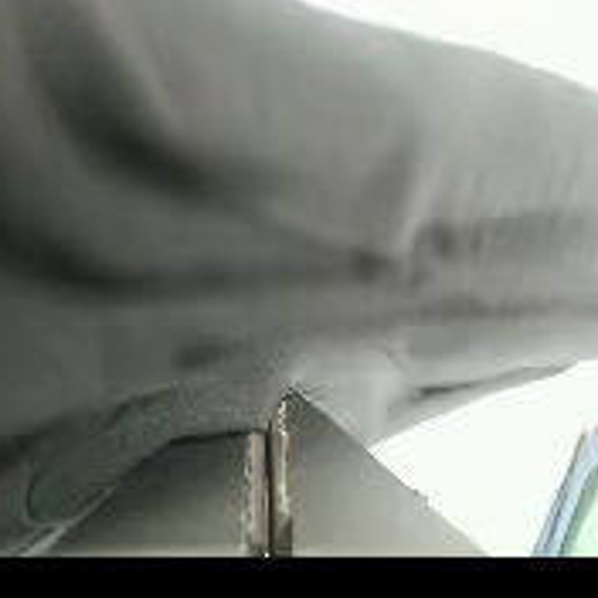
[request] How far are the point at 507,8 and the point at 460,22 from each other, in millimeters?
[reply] Approx. 38 mm
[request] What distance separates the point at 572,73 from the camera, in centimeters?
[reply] Approx. 43.3 cm
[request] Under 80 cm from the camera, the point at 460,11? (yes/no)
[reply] Yes
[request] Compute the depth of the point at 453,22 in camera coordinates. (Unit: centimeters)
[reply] Approx. 32.9 cm
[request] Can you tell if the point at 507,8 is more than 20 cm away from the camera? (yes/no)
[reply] Yes
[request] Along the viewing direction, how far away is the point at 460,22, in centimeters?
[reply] Approx. 33.2 cm
